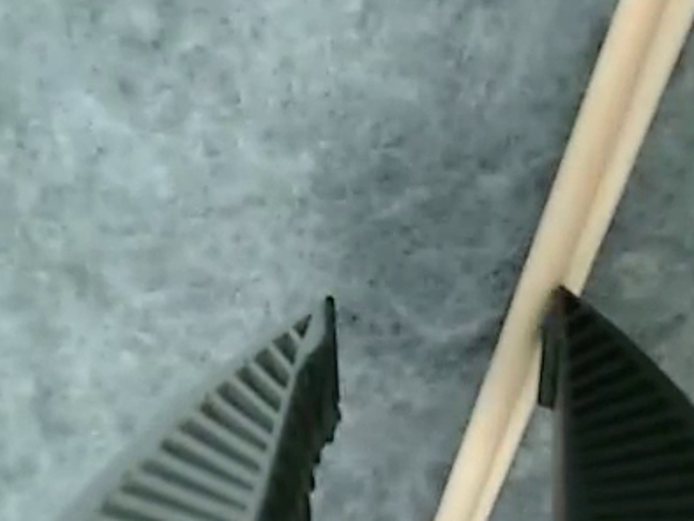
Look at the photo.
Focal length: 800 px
<question>Tell me if the point at (597, 394) is nearer to the camera than 20 cm. True or false?</question>
<answer>true</answer>
<question>dist the point at (39, 274) to the point at (269, 269)? Roughly is fine.</question>
<answer>approximately 3 cm</answer>
<question>What's the straight distance from the point at (597, 394) over to the point at (452, 262)? Roughly is fine.</question>
<answer>approximately 3 cm</answer>
